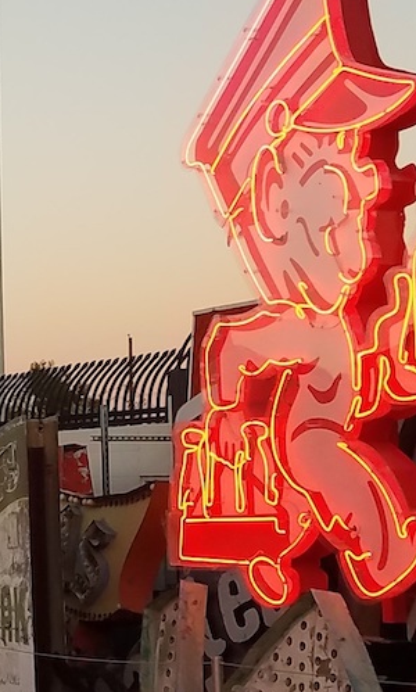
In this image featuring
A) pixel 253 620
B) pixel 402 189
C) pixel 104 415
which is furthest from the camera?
pixel 104 415

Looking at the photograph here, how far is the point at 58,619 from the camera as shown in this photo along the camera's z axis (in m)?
12.1

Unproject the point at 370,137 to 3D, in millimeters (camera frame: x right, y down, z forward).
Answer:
(962, -1226, 9563)

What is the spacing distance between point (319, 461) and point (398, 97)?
2.23m

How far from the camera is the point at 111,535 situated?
12900mm

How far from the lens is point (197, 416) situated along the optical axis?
12.5 meters

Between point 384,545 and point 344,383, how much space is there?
1.07 m

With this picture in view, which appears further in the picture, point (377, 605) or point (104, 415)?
point (104, 415)

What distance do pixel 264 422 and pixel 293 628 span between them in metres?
1.43

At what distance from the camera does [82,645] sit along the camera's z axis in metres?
13.2

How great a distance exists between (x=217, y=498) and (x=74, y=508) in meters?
2.82

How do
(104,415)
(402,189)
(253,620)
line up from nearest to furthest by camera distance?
(402,189)
(253,620)
(104,415)

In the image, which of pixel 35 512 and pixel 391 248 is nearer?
pixel 391 248

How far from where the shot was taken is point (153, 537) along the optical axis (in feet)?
41.3

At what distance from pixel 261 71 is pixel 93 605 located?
4.66 metres

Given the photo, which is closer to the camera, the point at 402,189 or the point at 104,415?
the point at 402,189

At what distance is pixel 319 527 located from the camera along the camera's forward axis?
32.0ft

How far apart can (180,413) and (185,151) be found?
227 centimetres

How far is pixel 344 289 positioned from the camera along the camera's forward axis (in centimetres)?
969

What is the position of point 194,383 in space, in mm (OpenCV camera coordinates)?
(-105, 300, 12884)

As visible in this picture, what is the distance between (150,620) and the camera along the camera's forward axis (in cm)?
1124

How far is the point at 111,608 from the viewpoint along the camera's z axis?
1281 centimetres

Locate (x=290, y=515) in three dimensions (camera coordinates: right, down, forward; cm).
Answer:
(52, 106, 1008)
